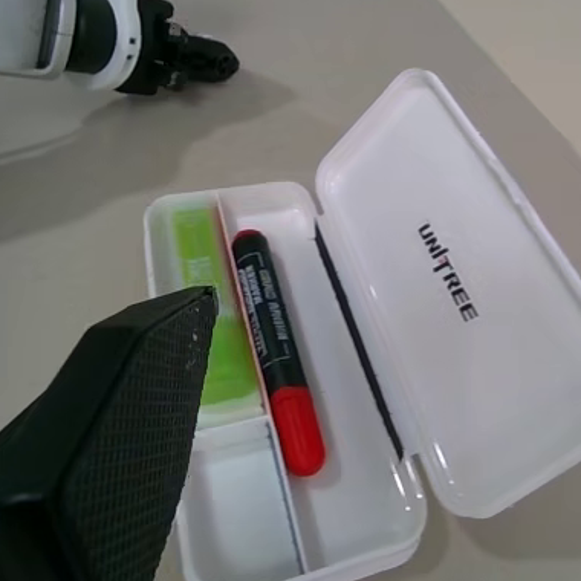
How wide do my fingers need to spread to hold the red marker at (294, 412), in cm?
Looks like 1.6cm.

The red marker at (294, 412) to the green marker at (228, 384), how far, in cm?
The distance is about 3.4cm.

